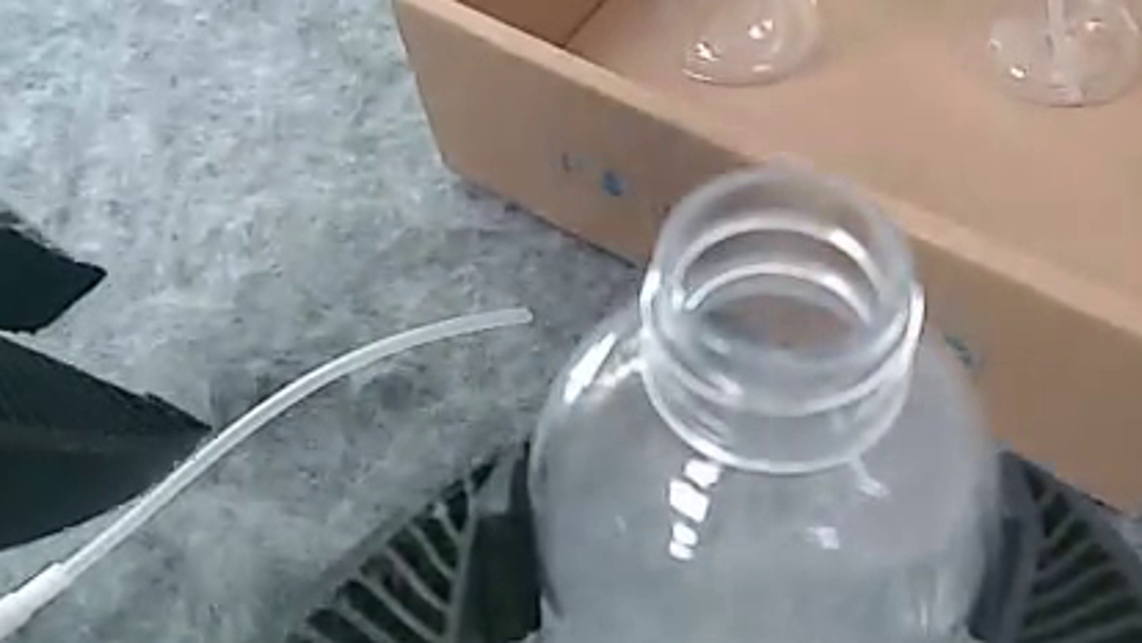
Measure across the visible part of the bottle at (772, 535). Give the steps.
Physical span: about 4.5 cm
Endpoints: (539, 535), (991, 535)
Span in the image = 991 - 539 = 452 px
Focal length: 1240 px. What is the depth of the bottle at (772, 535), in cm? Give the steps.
Distance = focal length * physical span / span in the image = 1240 * 4.5 / 452 = 12.3 cm
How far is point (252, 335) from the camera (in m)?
0.249
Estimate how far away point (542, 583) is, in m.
0.127
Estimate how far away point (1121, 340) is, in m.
0.183
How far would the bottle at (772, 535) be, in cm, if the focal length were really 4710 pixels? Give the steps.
Distance = focal length * physical span / span in the image = 4710 * 4.5 / 452 = 46.9 cm
